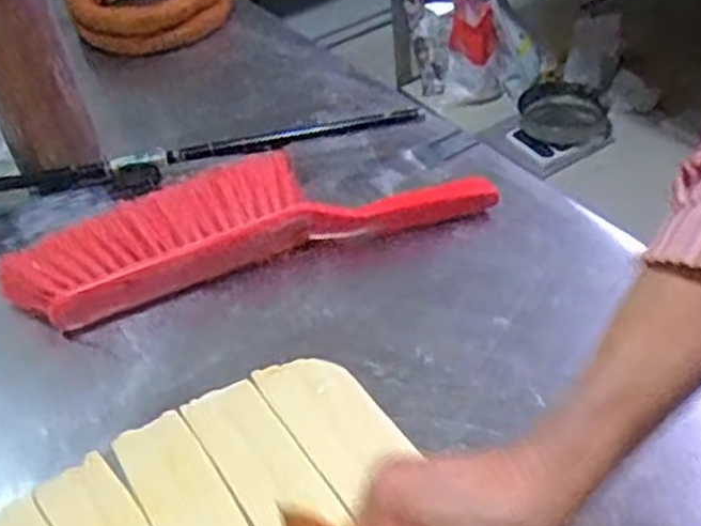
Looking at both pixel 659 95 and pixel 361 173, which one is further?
pixel 659 95

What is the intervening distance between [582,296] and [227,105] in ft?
1.441

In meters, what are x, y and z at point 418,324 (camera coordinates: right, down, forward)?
(0.051, 0.046, 0.627)

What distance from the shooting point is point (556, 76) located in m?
2.171

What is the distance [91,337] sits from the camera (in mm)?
671

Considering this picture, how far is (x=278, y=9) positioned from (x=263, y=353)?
2.258 meters

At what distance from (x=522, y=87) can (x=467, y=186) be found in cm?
148.7

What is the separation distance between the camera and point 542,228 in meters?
0.704

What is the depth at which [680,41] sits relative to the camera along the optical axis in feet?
6.734

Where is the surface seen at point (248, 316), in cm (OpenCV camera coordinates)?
(-7.8, 4.3, 65.7)

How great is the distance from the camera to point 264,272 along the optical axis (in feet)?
2.289

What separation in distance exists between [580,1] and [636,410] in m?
2.161

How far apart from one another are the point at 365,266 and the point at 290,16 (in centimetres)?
218.0

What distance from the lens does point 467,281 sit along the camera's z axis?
2.171ft

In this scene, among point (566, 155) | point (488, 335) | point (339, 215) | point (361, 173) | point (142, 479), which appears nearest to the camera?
point (142, 479)

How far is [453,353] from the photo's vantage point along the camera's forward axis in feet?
1.979

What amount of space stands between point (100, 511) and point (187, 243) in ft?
0.738

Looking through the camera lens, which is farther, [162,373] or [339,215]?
[339,215]

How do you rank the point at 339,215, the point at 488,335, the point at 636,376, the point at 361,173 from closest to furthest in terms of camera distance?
the point at 636,376
the point at 488,335
the point at 339,215
the point at 361,173

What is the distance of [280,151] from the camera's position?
79.1 centimetres

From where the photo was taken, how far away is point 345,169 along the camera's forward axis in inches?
31.45

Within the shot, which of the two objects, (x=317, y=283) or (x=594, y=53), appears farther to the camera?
(x=594, y=53)

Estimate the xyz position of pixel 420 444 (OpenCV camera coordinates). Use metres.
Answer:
(0.046, 0.120, 0.548)
